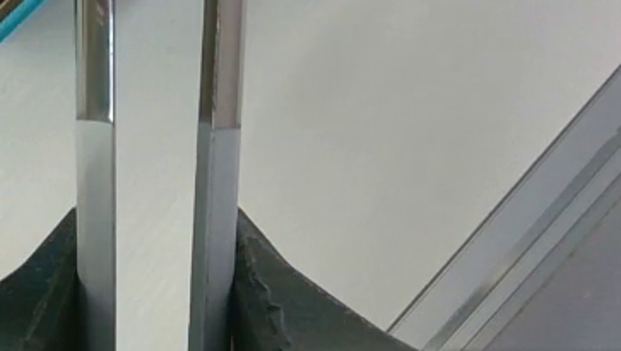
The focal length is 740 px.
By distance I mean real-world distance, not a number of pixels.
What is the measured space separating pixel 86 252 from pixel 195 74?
0.196 m

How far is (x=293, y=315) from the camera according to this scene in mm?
91

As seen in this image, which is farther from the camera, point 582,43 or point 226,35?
point 582,43

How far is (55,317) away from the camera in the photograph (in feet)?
0.281

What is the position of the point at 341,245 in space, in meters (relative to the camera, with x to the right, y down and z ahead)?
(0.012, 0.031, 0.336)

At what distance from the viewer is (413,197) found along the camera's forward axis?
0.340m

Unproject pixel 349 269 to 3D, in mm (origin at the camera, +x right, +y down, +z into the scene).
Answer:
(15, 42, 342)

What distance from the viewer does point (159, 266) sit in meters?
0.311

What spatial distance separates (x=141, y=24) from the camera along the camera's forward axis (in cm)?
27.4

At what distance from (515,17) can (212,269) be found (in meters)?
0.255

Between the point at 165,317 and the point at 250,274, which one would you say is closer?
the point at 250,274

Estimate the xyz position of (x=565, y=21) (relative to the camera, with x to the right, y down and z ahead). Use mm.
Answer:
(104, -65, 334)

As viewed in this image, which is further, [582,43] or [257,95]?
[582,43]

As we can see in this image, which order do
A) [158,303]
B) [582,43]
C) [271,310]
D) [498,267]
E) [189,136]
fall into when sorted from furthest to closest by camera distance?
[498,267]
[582,43]
[158,303]
[189,136]
[271,310]

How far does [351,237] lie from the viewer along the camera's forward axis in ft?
1.104

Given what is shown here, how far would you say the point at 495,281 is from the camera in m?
0.384

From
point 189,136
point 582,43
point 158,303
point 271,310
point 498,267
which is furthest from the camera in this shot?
point 498,267

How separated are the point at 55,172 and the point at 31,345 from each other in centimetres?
21.9

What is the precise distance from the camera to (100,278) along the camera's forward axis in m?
0.101

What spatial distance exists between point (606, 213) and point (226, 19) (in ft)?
1.117

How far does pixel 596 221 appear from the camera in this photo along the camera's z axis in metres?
0.398

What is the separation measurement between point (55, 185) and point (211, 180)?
0.662 feet

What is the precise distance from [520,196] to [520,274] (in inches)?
1.89
